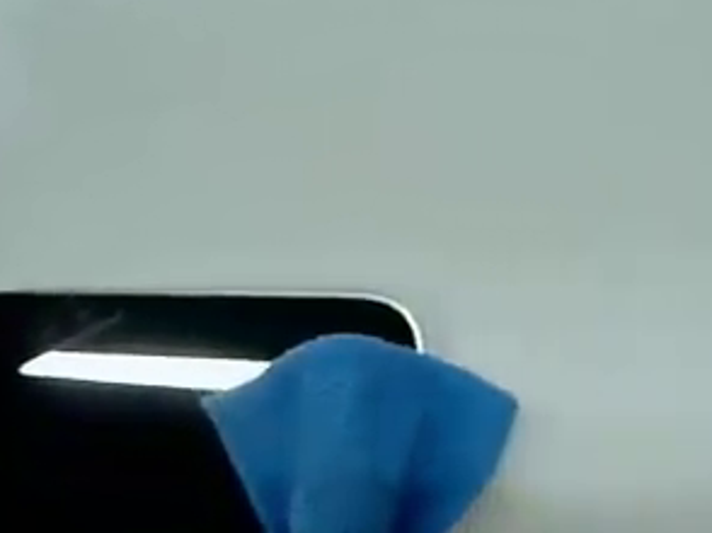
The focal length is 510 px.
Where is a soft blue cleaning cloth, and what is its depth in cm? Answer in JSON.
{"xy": [366, 439], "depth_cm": 10.2}
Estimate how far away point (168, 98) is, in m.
0.20
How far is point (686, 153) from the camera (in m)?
0.13
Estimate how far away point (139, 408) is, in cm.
16.0
